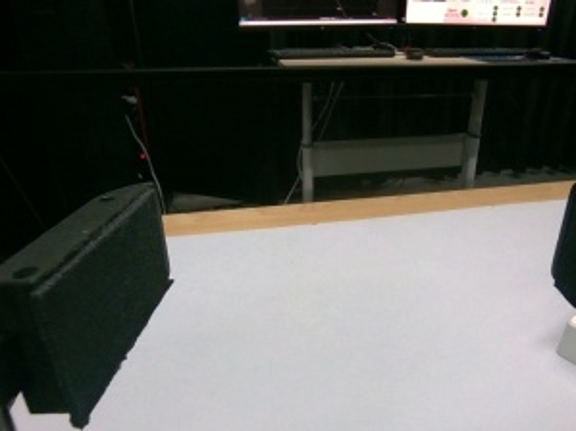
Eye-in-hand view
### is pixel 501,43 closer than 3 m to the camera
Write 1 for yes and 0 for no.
1

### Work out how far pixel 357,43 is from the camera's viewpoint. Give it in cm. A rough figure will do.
158 cm.

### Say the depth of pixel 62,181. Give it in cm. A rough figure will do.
129 cm.

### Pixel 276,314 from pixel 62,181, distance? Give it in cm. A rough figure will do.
120 cm.

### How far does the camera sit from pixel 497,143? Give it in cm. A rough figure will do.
225 cm.

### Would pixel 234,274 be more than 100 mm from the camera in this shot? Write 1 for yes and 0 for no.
1

